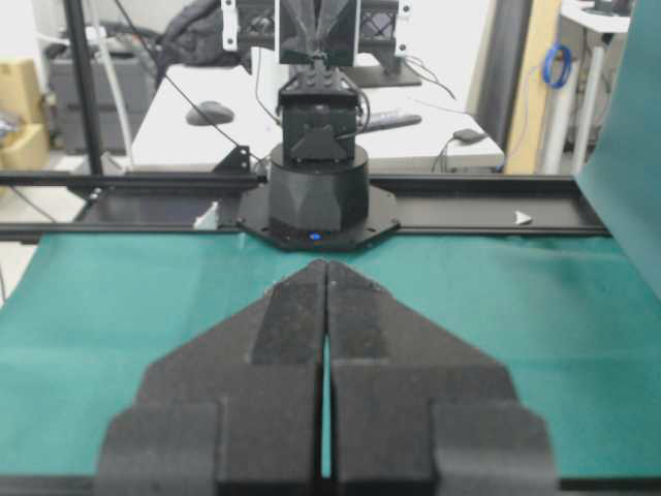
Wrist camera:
The distance from the camera to the spot at (451, 114) is 1278 millimeters.
Looking at the spot at (27, 182) and the spot at (219, 71), what sits nearer the lens is the spot at (27, 182).
The camera depth at the spot at (22, 129) is 3122 millimeters.
The camera depth at the spot at (345, 295) is 126 millimeters.
Of the spot at (315, 160) and the spot at (209, 166), the one with the larger depth is the spot at (209, 166).
A string stretched from the spot at (315, 160) to the spot at (345, 295) would measure 648 millimeters.
